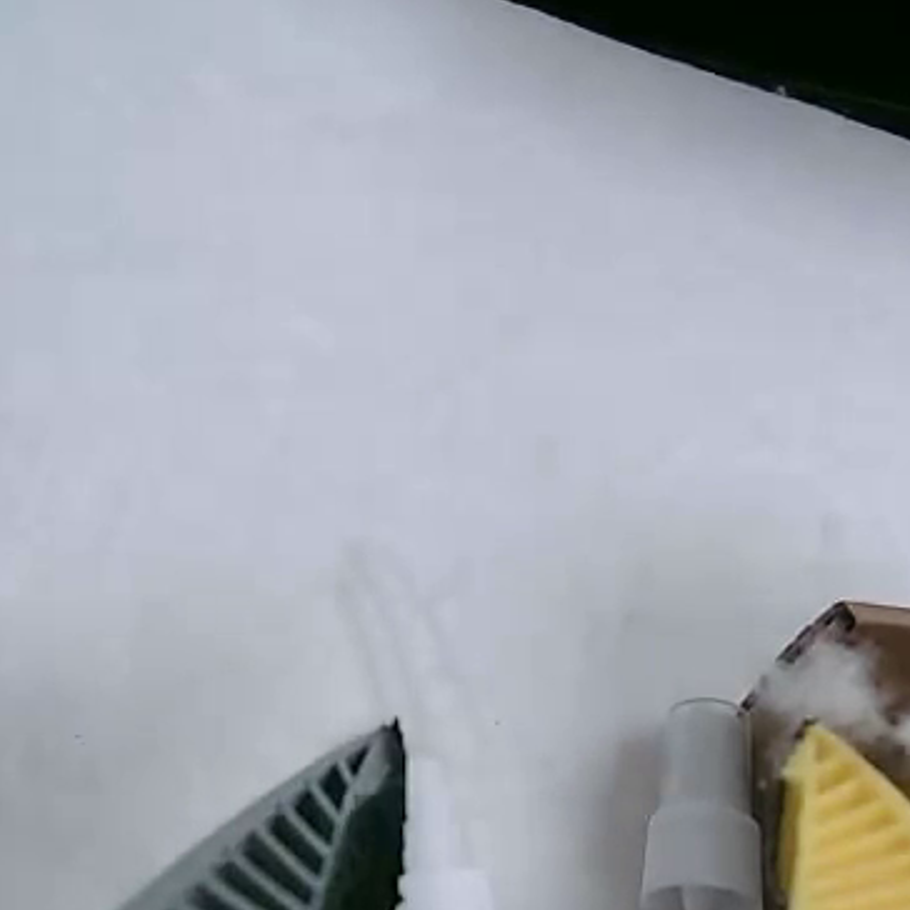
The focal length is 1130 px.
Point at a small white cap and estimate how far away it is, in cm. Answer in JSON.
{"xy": [703, 843], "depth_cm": 19.9}
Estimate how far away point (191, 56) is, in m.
0.323
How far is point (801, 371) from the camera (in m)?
0.307
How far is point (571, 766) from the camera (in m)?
0.227
